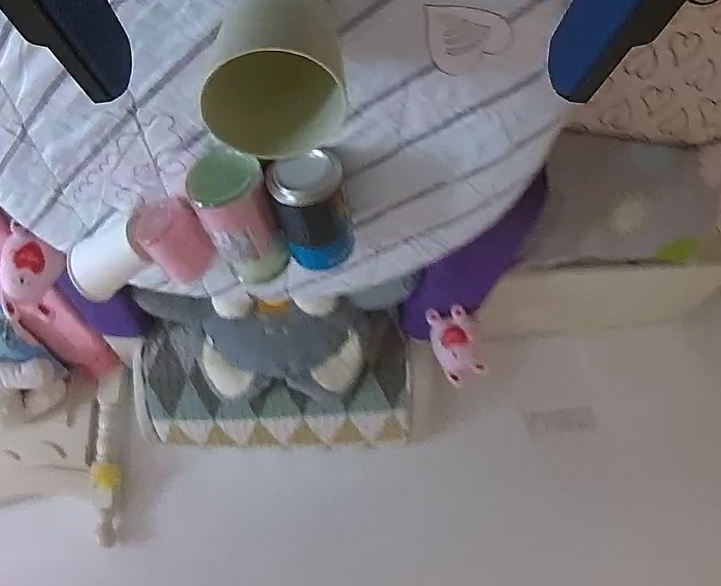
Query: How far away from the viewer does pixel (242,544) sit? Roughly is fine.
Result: About 1.2 metres
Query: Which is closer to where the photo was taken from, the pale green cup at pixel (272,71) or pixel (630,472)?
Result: The pale green cup at pixel (272,71)
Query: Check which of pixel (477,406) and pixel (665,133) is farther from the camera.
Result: Pixel (477,406)
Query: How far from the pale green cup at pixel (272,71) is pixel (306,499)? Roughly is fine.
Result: About 1.2 metres
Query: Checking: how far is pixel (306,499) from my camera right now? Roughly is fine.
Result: About 1.3 metres
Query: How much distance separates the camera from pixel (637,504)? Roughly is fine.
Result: About 1.4 metres
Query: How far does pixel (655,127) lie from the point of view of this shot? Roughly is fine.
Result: About 1.0 metres
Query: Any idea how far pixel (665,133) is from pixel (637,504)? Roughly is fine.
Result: About 1.1 metres
